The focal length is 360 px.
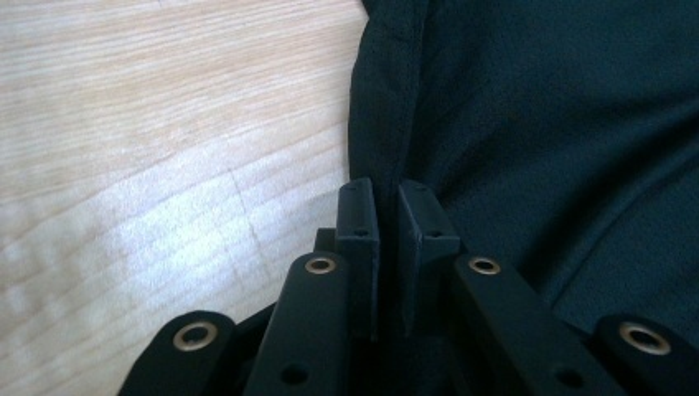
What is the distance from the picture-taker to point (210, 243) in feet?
0.35

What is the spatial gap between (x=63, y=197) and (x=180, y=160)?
0.04 m

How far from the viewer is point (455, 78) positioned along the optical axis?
0.460 ft

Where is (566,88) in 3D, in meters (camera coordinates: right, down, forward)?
(0.089, -0.045, 0.146)

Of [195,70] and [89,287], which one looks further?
[195,70]

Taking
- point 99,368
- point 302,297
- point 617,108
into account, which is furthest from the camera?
point 617,108

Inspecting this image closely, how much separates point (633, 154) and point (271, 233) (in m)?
0.14

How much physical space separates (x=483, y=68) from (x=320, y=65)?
0.211ft

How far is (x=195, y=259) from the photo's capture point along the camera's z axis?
105mm

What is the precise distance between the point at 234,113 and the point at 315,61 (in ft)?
0.12

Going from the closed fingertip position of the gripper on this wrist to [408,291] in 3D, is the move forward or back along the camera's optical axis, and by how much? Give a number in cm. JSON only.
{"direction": "back", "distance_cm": 2.7}

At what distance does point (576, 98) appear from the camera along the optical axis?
0.15m

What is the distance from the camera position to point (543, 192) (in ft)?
0.41

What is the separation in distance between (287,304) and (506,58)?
13.4 centimetres

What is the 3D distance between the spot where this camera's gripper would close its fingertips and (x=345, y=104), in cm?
3.7

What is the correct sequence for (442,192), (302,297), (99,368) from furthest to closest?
(442,192), (99,368), (302,297)

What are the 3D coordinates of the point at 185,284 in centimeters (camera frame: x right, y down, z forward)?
(-4.7, 2.5, 10.2)

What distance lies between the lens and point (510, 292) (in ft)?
0.21

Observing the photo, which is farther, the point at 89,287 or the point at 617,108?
the point at 617,108

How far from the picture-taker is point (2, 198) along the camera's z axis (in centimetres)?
10.7

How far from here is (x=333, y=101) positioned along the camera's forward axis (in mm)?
129

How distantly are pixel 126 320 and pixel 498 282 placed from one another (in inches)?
3.76

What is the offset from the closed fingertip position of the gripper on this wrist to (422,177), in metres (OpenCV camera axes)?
(0.015, -0.009, 0.009)

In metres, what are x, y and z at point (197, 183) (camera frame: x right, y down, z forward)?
(-0.049, -0.005, 0.114)

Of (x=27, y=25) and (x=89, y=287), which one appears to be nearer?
(x=89, y=287)

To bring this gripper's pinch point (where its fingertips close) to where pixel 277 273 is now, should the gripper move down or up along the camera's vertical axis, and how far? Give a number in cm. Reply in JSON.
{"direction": "down", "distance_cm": 2.0}

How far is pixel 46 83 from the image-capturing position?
0.12 meters
